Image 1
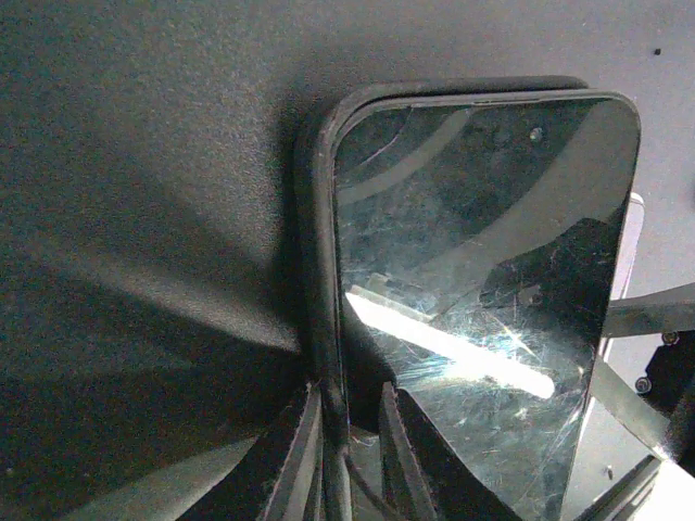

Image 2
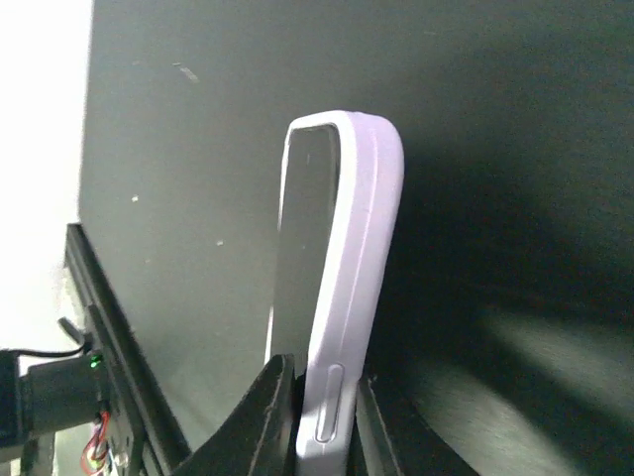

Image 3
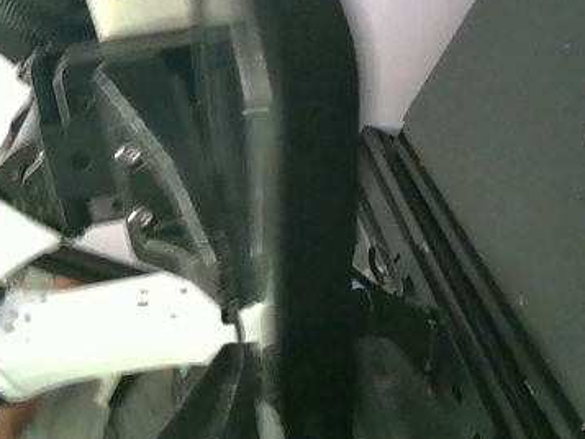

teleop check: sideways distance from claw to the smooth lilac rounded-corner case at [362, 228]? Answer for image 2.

right 6 millimetres

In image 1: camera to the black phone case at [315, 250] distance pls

80 millimetres

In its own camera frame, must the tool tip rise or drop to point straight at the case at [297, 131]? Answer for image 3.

up

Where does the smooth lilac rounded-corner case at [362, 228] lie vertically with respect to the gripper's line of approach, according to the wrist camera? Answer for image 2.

up 43 millimetres

